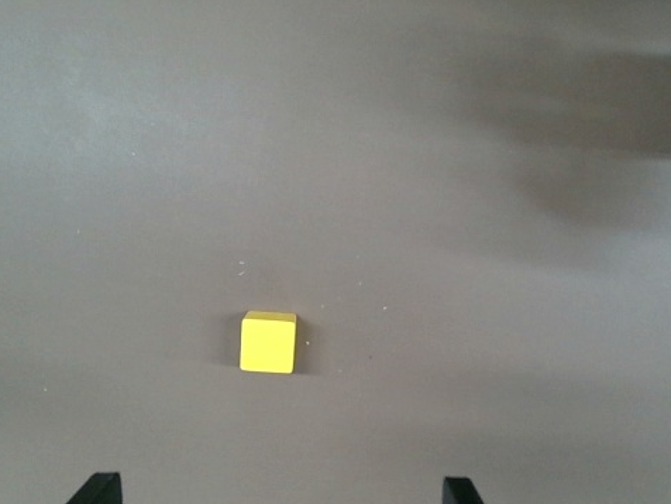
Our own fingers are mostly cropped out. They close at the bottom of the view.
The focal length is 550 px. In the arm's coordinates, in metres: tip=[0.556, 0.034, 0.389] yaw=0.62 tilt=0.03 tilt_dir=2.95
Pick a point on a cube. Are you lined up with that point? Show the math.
Cube: pixel (268, 332)
Where the gripper would land: (316, 313)
Offset right in the picture ~ -0.043 m
Offset up in the picture ~ -0.011 m
Picture right, in the arm's axes = (cos(yaw), sin(yaw)) = (cos(0.62), sin(0.62)) = (0.814, 0.581)
Picture up, in the arm's axes = (-sin(yaw), cos(yaw)) = (-0.581, 0.814)
Move = offset right * picture right + offset up * picture up = -0.043 * (0.814, 0.581) + (-0.011) * (-0.581, 0.814) = (-0.029, -0.034) m
New position = tip + move = (0.556, 0.034) + (-0.029, -0.034) = (0.527, 0.000) m
Length of the move = sqrt((-0.029)**2 + (-0.034)**2) = 0.045 m
Lined up (within 0.02 m)? 0.045 >= 0.02, so no
